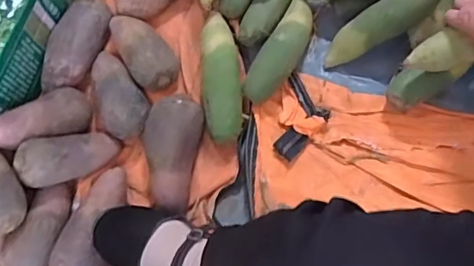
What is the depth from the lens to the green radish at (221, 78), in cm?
75.6
